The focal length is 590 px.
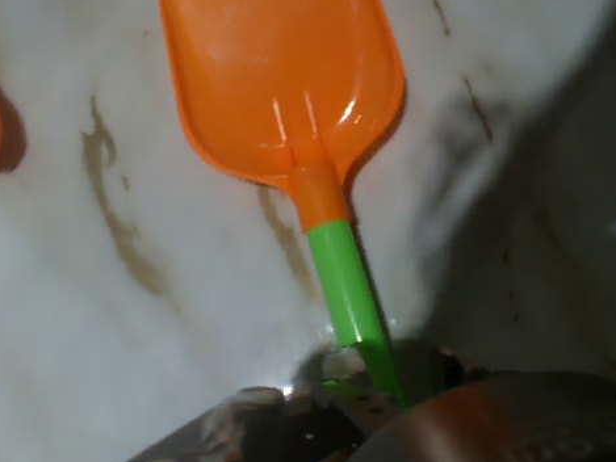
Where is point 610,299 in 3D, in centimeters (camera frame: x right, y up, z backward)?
(13.0, -3.0, -25.9)

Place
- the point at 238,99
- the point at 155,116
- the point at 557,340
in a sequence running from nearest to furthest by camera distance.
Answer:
the point at 557,340
the point at 238,99
the point at 155,116

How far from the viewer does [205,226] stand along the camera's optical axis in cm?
28.4

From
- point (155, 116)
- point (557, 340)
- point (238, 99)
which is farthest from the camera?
point (155, 116)

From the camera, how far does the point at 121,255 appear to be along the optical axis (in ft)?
0.936

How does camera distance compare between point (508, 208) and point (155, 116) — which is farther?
point (155, 116)

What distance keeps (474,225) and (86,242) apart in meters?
0.185

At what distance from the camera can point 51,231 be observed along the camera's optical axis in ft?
0.955

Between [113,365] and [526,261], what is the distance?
0.193m

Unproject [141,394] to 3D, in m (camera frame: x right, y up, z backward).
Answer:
(-0.076, -0.075, -0.270)

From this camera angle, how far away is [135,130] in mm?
299

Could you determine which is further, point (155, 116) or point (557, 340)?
point (155, 116)

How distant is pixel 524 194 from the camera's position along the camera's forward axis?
0.272m

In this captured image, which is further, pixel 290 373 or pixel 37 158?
pixel 37 158

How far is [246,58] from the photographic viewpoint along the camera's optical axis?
278 millimetres

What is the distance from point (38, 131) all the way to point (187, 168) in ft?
0.268

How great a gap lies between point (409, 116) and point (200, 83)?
0.100 meters

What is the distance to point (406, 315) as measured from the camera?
10.46 inches

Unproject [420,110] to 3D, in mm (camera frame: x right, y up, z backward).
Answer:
(54, 57, -286)

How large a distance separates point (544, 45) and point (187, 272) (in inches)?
7.93

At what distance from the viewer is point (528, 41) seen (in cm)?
28.8

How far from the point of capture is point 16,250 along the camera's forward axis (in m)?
0.291

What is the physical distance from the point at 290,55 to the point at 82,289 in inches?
5.85
